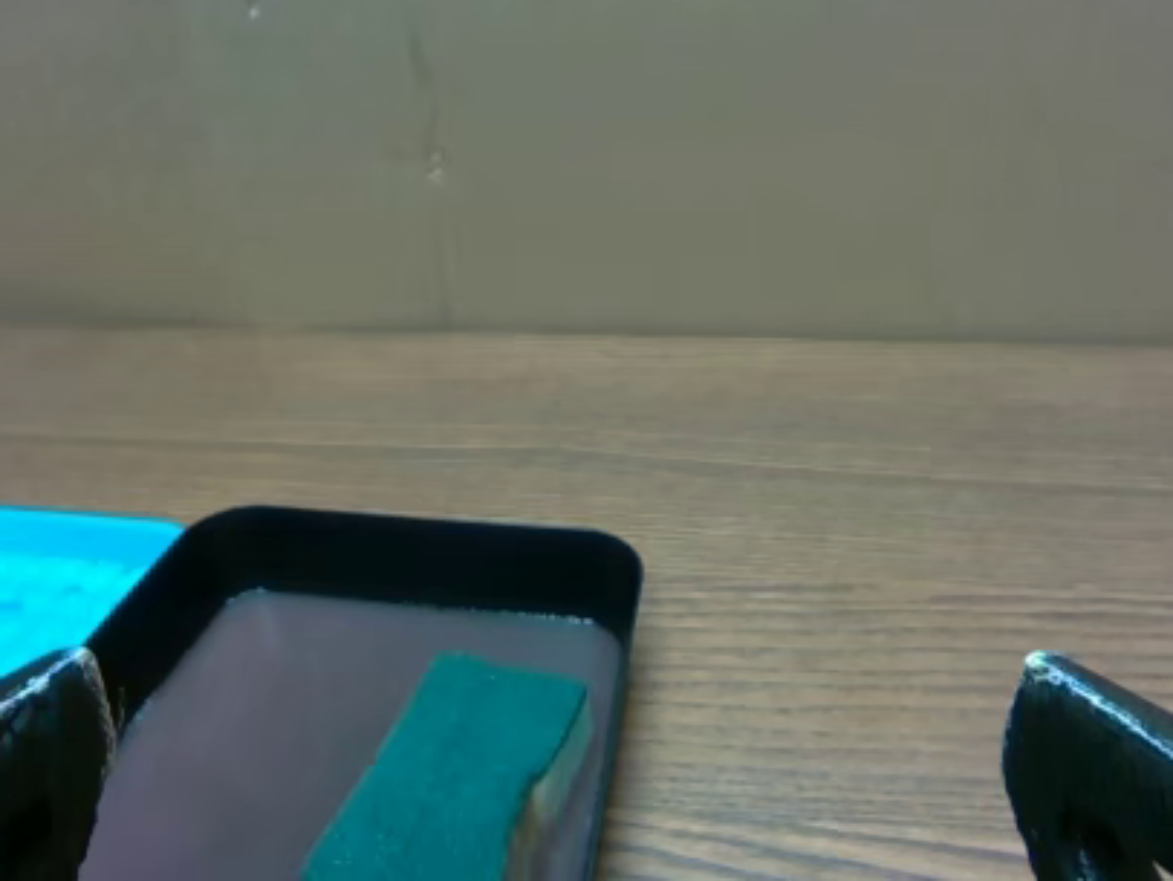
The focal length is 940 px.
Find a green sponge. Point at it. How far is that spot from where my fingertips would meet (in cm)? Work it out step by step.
Where the fingertips would meet: at (550, 701), depth: about 9.5 cm
Green sponge: at (455, 804), depth: about 26.6 cm
Ahead = object depth - fingertip depth = 26.6 - 9.5 = 17.1 cm
Right of the fingertips: about -2.7 cm
Down from the fingertips: about 9.3 cm
Total distance = sqrt(ahead^2 + right^2 + down^2) = sqrt(17.1^2 + (-2.7)^2 + 9.3^2) = 19.7 cm
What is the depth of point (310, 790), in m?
0.31
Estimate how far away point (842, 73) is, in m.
0.54
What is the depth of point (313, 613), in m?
0.39
